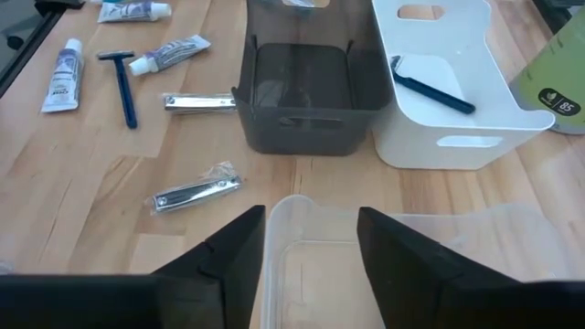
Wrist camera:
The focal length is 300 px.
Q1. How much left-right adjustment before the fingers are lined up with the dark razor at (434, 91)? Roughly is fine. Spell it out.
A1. Right by sixteen centimetres.

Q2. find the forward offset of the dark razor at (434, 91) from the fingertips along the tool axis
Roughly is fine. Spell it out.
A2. Twenty-seven centimetres.

